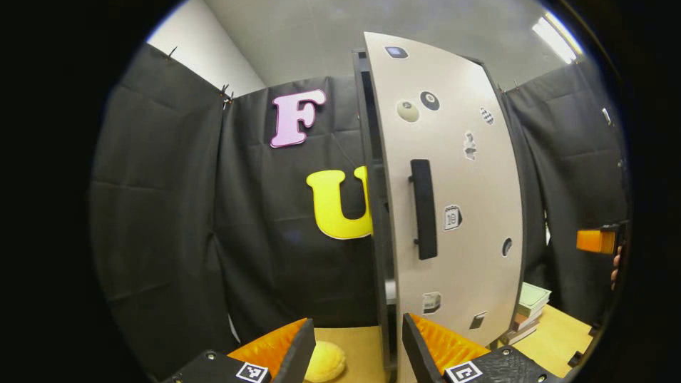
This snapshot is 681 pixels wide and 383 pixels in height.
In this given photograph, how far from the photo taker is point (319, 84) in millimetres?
1114

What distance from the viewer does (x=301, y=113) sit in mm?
1072

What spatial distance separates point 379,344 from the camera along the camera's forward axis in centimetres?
63.1

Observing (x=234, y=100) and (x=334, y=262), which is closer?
(x=334, y=262)

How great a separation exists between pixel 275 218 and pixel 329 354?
0.653m

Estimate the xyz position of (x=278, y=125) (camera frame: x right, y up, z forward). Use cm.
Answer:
(-31.5, 38.2, 107.3)

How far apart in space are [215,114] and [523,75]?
2.272 metres

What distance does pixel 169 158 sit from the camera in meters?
0.818

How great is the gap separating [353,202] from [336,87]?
0.716 metres

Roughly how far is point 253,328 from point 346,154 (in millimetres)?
1069

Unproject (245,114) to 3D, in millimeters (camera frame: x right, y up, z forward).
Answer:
(-532, 494, 1124)

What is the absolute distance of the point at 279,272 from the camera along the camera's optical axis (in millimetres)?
906

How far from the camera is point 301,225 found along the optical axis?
3.020ft

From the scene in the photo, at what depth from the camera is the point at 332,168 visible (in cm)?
95.8

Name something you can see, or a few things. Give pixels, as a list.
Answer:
- black handle (423, 208)

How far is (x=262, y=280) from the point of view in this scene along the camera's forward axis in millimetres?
911

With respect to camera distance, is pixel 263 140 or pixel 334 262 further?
pixel 263 140
